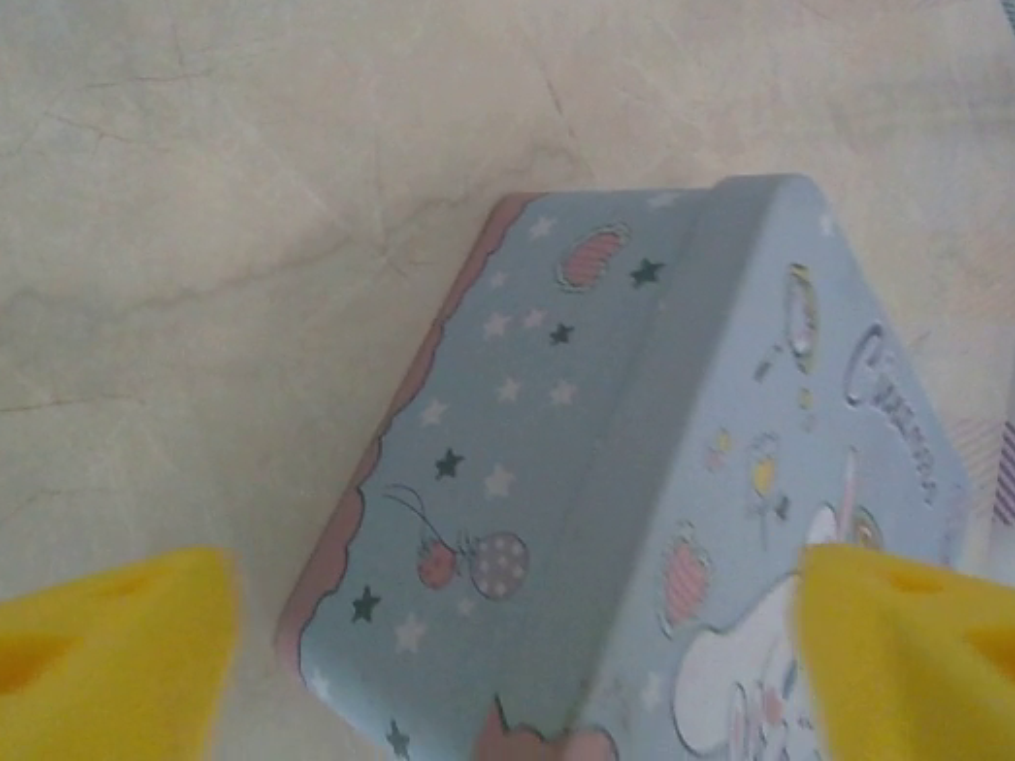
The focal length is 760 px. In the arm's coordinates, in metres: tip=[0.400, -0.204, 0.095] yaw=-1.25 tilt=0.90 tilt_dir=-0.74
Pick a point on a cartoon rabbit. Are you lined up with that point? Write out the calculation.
Cartoon rabbit: pixel (740, 688)
Where the gripper would land if lowered straight down: (215, 468)
Error right in the picture ≈ 0.062 m
Error up in the picture ≈ -0.041 m
Picture right, in the arm's axes = (cos(yaw), sin(yaw)) = (cos(-1.25), sin(-1.25)) = (0.315, -0.949)
Picture up, in the arm's axes = (-sin(yaw), cos(yaw)) = (0.949, 0.315)
Move = error right · picture right + error up · picture up = 0.062 · (0.315, -0.949) + (-0.041) · (0.949, 0.315) = (-0.019, -0.072) m
Target = tip + move = (0.400, -0.204) + (-0.019, -0.072) = (0.381, -0.276) m
Distance to move = √((-0.019)² + (-0.072)²) = 0.074 m
Lined up (within 0.02 m)? 0.074 ≥ 0.02, so no
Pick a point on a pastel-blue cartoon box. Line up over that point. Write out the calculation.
Pastel-blue cartoon box: pixel (658, 393)
Where the gripper would land if lowered straight down: (215, 468)
Error right in the picture ≈ 0.043 m
Error up in the picture ≈ 0.017 m
Picture right, in the arm's axes = (cos(yaw), sin(yaw)) = (cos(-1.25), sin(-1.25)) = (0.315, -0.949)
Picture up, in the arm's axes = (-sin(yaw), cos(yaw)) = (0.949, 0.315)
Move = error right · picture right + error up · picture up = 0.043 · (0.315, -0.949) + 0.017 · (0.949, 0.315) = (0.030, -0.035) m
Target = tip + move = (0.400, -0.204) + (0.030, -0.035) = (0.430, -0.239) m
Distance to move = √(0.030² + (-0.035)²) = 0.046 m
Lined up to begin with (within 0.02 m)? 0.046 ≥ 0.02, so no
